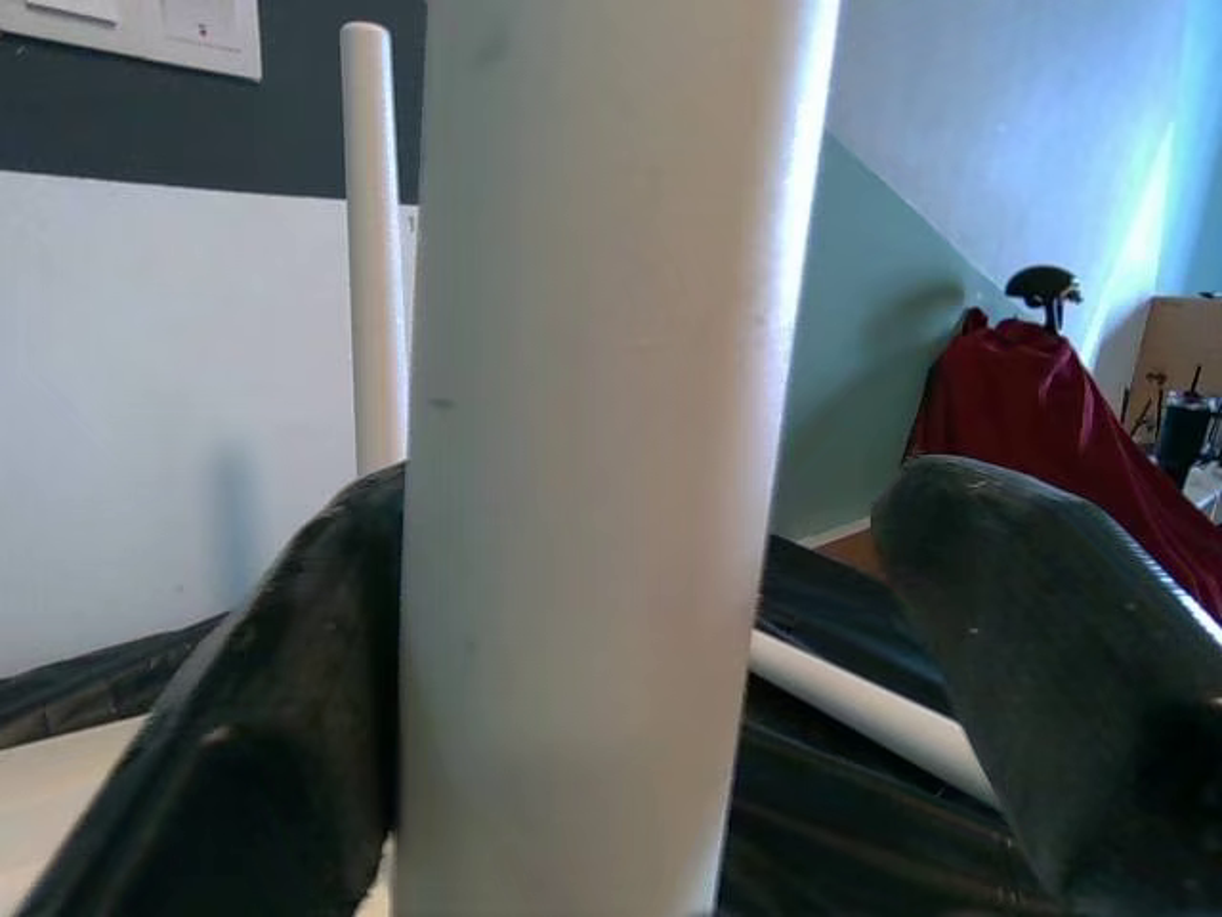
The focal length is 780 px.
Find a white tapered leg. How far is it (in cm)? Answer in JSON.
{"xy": [621, 148], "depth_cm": 5.9}
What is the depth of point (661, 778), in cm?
7.0
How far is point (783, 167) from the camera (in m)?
0.064
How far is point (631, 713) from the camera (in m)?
0.067
